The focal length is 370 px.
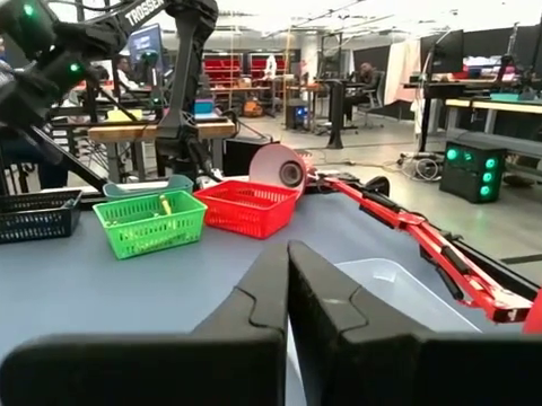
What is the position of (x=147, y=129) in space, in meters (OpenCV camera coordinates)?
(-0.700, -0.418, 2.041)

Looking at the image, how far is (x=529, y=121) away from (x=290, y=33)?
2875 mm

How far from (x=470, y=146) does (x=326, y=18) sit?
8.754 feet

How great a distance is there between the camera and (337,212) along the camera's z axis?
69.0 centimetres

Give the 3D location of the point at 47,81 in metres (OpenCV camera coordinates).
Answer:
(-0.298, -0.162, 0.471)

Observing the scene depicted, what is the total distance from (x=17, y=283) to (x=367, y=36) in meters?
5.08

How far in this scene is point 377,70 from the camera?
15.599 feet

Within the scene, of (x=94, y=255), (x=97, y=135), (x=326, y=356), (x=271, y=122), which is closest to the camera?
(x=326, y=356)

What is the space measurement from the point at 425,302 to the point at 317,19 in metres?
5.03

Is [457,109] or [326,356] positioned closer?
[326,356]

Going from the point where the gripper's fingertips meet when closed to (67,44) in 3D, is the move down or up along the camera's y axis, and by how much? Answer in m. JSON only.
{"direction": "up", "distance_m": 0.236}

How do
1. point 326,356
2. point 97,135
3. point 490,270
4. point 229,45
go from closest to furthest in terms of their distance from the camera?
point 326,356, point 490,270, point 97,135, point 229,45

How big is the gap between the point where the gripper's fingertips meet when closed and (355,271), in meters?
0.28

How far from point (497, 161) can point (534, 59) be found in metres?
1.00

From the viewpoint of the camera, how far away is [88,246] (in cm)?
55.2

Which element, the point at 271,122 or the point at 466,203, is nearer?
the point at 466,203

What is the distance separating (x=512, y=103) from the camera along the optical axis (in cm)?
293.8

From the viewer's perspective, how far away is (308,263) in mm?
90

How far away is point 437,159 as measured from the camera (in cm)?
370.5

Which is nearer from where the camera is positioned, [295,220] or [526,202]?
[295,220]

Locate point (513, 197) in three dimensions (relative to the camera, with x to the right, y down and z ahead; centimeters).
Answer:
(196.4, -4.2, 310.7)

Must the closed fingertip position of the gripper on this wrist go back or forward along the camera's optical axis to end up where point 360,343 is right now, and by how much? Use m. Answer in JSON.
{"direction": "back", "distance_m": 0.053}

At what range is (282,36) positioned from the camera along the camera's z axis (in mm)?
4742

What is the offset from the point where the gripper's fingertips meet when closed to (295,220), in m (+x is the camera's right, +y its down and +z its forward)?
(0.038, 0.013, 0.544)

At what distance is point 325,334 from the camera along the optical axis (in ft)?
0.22

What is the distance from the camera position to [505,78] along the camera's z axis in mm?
3447

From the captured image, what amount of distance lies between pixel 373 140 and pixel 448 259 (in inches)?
204.53
